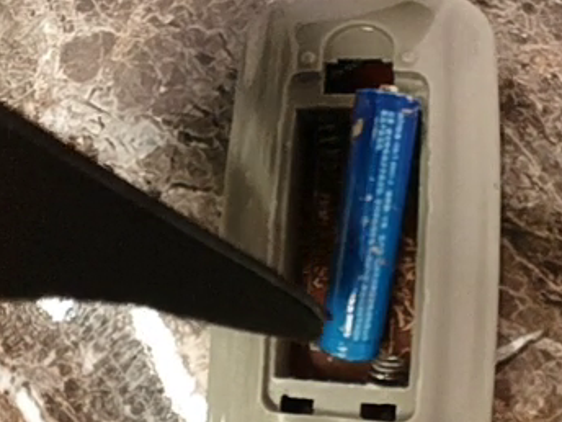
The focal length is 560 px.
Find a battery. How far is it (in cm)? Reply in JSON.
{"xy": [388, 116], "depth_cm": 8.6}
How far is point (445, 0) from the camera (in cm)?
9.1
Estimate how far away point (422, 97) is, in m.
0.09
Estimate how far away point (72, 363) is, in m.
0.12
